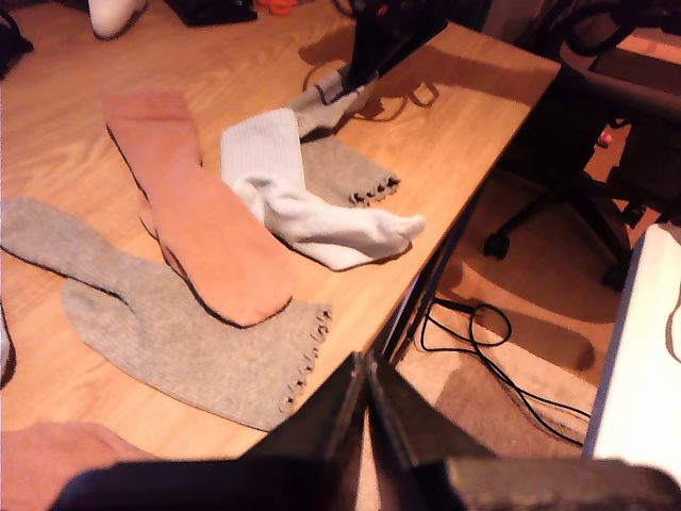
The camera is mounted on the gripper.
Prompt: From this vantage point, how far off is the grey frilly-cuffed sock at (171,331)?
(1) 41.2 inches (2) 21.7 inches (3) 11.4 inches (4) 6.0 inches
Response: 3

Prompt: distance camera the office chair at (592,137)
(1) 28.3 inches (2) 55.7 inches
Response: 2

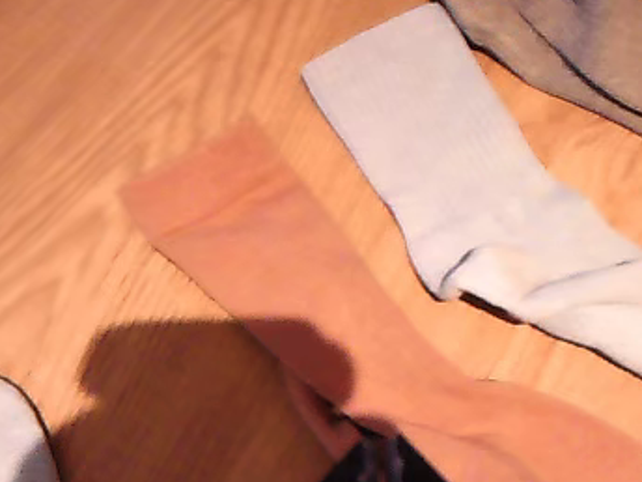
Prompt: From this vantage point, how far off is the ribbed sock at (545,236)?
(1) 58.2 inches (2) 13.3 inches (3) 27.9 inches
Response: 2

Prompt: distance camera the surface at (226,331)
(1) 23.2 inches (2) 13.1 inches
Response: 2

